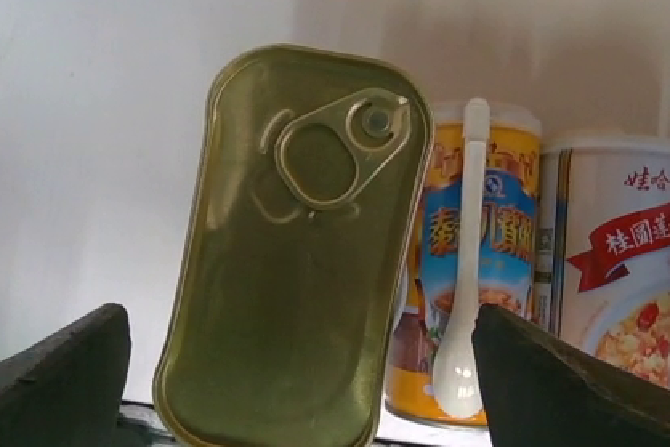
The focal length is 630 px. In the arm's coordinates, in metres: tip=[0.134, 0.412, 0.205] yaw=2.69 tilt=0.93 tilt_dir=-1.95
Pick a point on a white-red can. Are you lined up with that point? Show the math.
White-red can: at (608, 265)
Spot straight below the gripper: (300, 315)
Offset right in the image: about 0.121 m
Offset up in the image: about 0.012 m
Image right, in the arm's axes = (cos(yaw), sin(yaw)) = (cos(2.69), sin(2.69)) = (-0.900, 0.436)
Image up, in the arm's axes = (-sin(yaw), cos(yaw)) = (-0.436, -0.900)
Move = offset right * image right + offset up * image up = 0.121 * (-0.900, 0.436) + 0.012 * (-0.436, -0.900) = (-0.114, 0.042) m
Target = tip + move = (0.134, 0.412) + (-0.114, 0.042) = (0.020, 0.454) m
Distance to move = sqrt((-0.114)^2 + 0.042^2) = 0.121 m
Lined up (within 0.02 m)? 0.121 >= 0.02, so no
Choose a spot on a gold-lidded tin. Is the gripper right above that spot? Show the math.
Gold-lidded tin: at (268, 377)
Spot straight below the gripper: (300, 315)
Offset right in the image: about -0.008 m
Offset up in the image: about -0.015 m
Image right, in the arm's axes = (cos(yaw), sin(yaw)) = (cos(2.69), sin(2.69)) = (-0.900, 0.436)
Image up, in the arm's axes = (-sin(yaw), cos(yaw)) = (-0.436, -0.900)
Move = offset right * image right + offset up * image up = -0.008 * (-0.900, 0.436) + (-0.015) * (-0.436, -0.900) = (0.014, 0.010) m
Target = tip + move = (0.134, 0.412) + (0.014, 0.010) = (0.148, 0.422) m
Distance to move = sqrt(0.014^2 + 0.010^2) = 0.017 m
Lined up (within 0.02 m)? 0.017 < 0.02, so yes
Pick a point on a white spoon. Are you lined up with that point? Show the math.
White spoon: at (454, 372)
Spot straight below the gripper: (300, 315)
Offset right in the image: about 0.054 m
Offset up in the image: about -0.033 m
Image right, in the arm's axes = (cos(yaw), sin(yaw)) = (cos(2.69), sin(2.69)) = (-0.900, 0.436)
Image up, in the arm's axes = (-sin(yaw), cos(yaw)) = (-0.436, -0.900)
Move = offset right * image right + offset up * image up = 0.054 * (-0.900, 0.436) + (-0.033) * (-0.436, -0.900) = (-0.034, 0.053) m
Target = tip + move = (0.134, 0.412) + (-0.034, 0.053) = (0.100, 0.465) m
Distance to move = sqrt((-0.034)^2 + 0.053^2) = 0.063 m
Lined up (within 0.02 m)? 0.063 >= 0.02, so no
